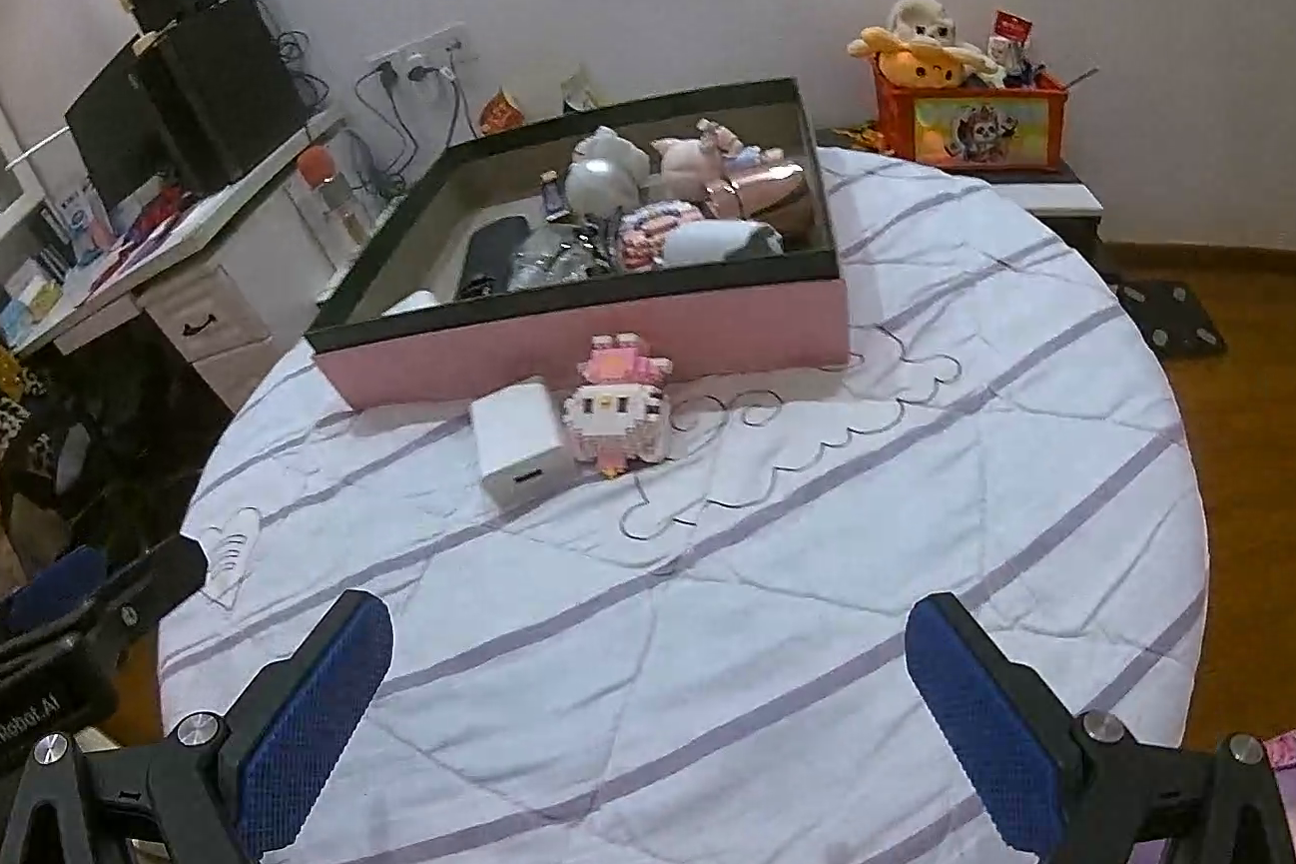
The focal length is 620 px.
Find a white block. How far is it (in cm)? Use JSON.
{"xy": [525, 457], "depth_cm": 25.5}
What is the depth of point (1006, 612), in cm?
17.3
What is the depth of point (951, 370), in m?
0.25
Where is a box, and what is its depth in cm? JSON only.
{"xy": [758, 314], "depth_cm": 25.5}
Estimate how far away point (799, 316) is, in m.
0.25
